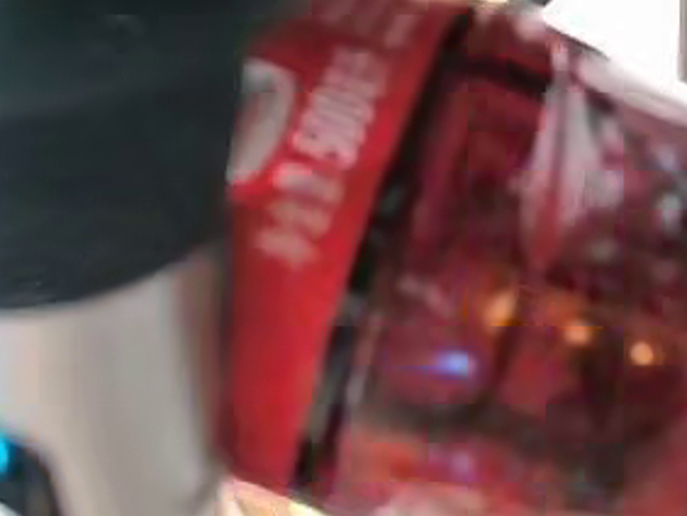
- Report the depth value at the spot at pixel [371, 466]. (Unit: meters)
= 0.096
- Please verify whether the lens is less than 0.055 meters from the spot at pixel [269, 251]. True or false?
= false
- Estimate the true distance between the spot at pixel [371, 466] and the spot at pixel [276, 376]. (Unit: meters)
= 0.016
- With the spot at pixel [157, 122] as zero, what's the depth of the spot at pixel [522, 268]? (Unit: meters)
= 0.027
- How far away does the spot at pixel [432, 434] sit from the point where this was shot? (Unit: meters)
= 0.093
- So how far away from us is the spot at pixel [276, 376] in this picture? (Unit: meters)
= 0.092
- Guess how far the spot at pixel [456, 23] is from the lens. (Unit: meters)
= 0.096
